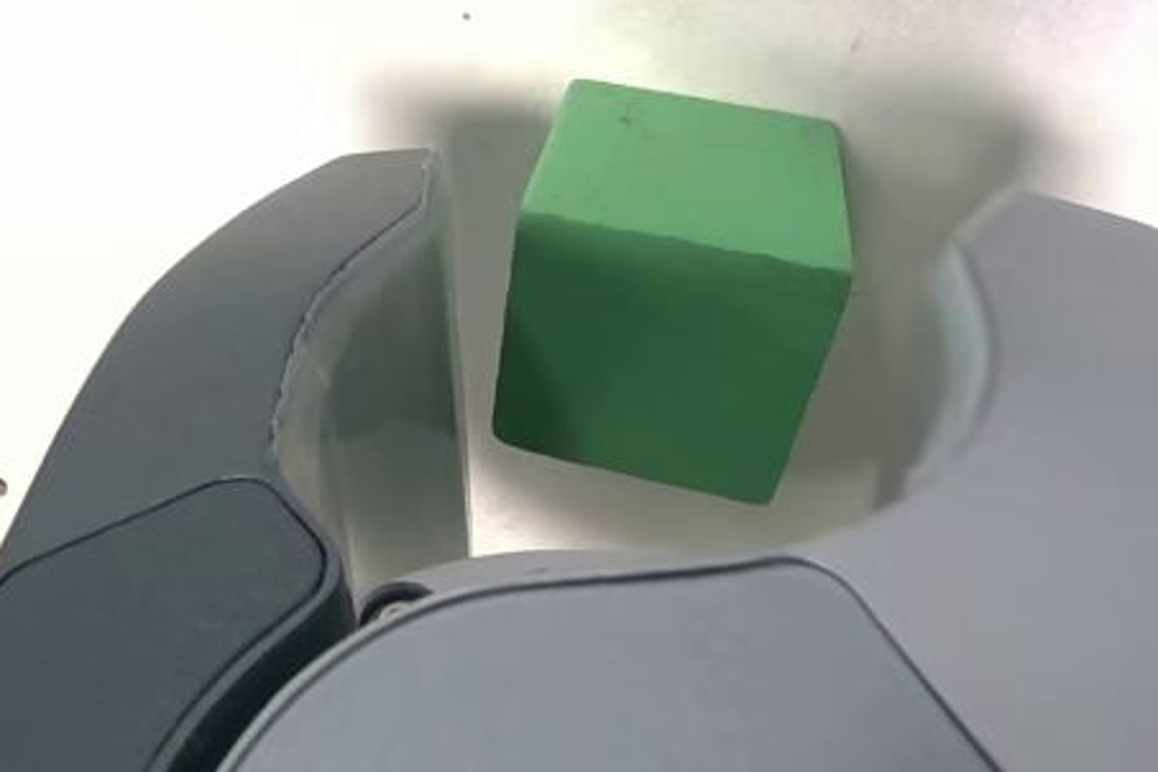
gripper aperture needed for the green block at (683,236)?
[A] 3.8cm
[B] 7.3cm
[A] 3.8cm
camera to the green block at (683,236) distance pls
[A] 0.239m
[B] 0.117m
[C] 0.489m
[B] 0.117m
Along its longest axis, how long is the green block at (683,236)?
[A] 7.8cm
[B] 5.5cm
[B] 5.5cm
